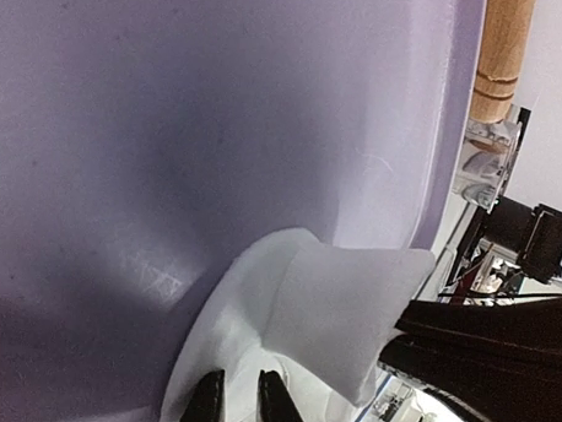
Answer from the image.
From where the picture was taken, pixel (432, 21) is about 126 mm away.
From the lens, pixel (84, 375) is about 63 mm away.
Straight-line distance, pixel (536, 395) to pixel (84, 375): 89 mm.
Relative to the camera, pixel (194, 171) sits at a depth of 65 mm.
Of pixel (536, 395) and pixel (457, 75), the lower depth value goes to pixel (536, 395).
The nearer to the camera, of pixel (185, 139) and pixel (217, 325), is pixel (185, 139).
